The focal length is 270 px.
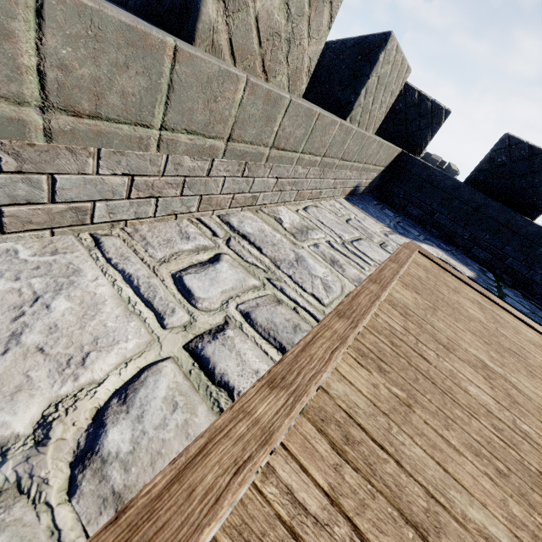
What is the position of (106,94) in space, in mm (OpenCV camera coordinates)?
(-720, -772, 1185)

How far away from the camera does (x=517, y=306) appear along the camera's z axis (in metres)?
4.00

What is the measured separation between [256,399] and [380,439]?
0.67 m

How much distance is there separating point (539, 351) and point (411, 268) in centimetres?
161

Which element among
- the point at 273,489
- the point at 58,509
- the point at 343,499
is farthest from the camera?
the point at 343,499

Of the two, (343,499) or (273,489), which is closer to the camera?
(273,489)

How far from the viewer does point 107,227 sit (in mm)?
1624

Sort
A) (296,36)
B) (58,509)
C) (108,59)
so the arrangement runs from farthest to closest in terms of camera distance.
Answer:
(296,36), (108,59), (58,509)

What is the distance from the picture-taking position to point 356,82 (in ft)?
11.1

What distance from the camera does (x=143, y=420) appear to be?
0.96 metres

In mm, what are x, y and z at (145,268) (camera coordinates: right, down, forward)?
(-705, -17, 1519)

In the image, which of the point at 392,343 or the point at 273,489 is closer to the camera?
the point at 273,489

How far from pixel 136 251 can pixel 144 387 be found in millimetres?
838

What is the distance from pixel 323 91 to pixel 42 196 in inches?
142

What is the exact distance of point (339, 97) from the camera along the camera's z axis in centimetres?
355

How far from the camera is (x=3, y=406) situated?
833mm

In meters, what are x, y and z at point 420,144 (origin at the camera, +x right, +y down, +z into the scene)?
(3.18, -2.69, 5.77)

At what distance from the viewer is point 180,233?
191 cm

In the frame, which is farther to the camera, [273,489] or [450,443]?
[450,443]

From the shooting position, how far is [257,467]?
964 mm

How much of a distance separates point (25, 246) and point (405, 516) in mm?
2060

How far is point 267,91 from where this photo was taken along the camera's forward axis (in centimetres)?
186

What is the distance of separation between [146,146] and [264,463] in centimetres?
161
